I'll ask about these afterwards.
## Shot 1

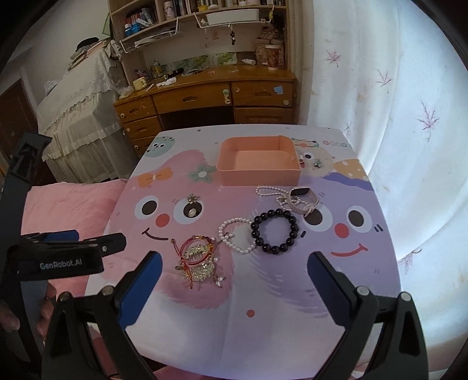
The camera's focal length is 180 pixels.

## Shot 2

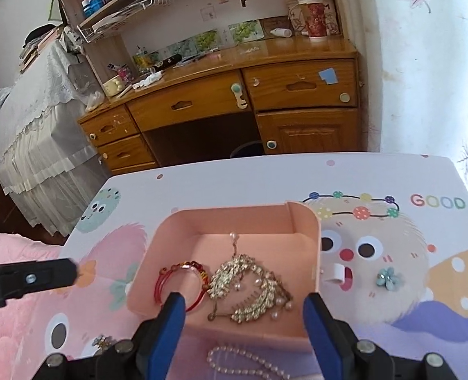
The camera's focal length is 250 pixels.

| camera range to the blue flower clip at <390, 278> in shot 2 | 18.8 centimeters. |
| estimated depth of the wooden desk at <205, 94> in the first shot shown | 86.3 centimeters. |
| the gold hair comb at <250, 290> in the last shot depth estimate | 22.7 centimeters. |
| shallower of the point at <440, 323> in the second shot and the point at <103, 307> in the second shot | The point at <440, 323> in the second shot. |
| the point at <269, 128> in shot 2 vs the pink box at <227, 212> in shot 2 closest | The pink box at <227, 212> in shot 2. |
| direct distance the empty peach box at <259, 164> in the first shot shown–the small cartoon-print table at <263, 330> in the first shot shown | 35.7 centimeters. |
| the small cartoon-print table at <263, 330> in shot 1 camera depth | 21.8 centimeters. |
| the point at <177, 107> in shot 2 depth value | 87.0 centimeters. |
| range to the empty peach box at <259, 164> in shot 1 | 42.8 centimeters. |
